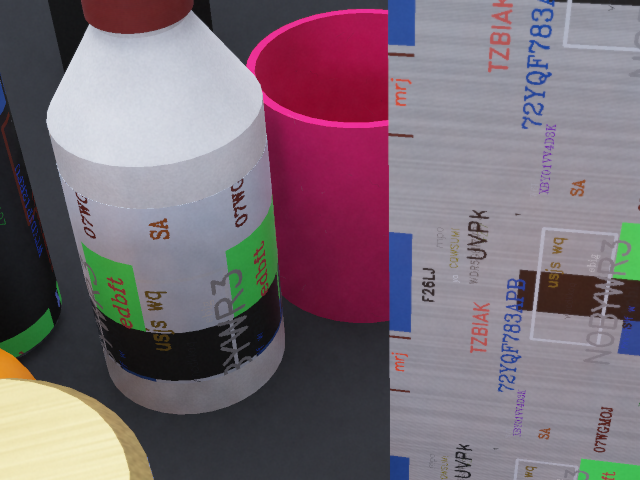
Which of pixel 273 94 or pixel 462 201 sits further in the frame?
pixel 273 94

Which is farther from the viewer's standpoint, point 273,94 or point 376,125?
point 273,94

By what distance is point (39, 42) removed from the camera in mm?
553

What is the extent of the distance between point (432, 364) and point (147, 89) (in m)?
0.115

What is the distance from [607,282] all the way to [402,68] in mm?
59

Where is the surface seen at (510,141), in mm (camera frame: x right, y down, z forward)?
(33, -17, 188)

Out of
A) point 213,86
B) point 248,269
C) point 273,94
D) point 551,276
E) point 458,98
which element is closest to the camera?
point 458,98

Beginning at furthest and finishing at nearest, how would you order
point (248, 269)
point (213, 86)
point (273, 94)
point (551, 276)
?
1. point (273, 94)
2. point (248, 269)
3. point (213, 86)
4. point (551, 276)

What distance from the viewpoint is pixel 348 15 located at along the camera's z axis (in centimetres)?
38.9

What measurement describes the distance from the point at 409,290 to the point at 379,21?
0.195 m

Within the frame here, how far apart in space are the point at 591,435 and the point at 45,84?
1.198 feet

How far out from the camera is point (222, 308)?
33.1cm

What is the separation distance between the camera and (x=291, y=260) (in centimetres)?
38.0

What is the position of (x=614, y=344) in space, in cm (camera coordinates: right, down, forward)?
(5.8, 2.1, 21.4)

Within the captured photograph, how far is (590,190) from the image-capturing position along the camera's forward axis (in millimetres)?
191

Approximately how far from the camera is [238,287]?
0.331 meters

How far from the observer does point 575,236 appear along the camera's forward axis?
0.652ft

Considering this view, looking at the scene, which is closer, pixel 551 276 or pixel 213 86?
pixel 551 276

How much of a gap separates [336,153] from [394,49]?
0.521ft

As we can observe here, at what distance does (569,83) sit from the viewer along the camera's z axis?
179 millimetres

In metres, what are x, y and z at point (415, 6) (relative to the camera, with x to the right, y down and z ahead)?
(0.015, -0.038, 0.175)

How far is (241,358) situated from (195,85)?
98 millimetres

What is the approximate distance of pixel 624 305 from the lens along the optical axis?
207mm
